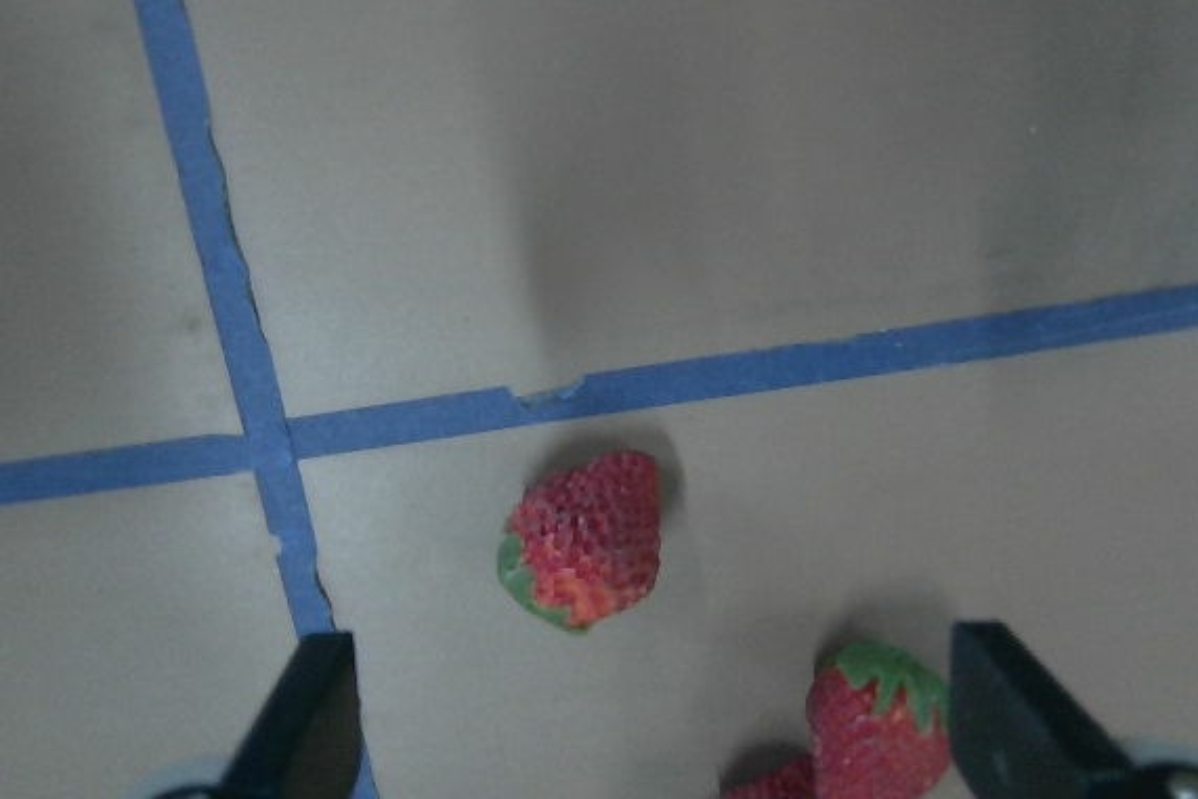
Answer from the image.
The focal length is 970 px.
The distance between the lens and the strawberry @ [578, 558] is 0.19 m.
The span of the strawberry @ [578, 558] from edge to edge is 0.03 m.
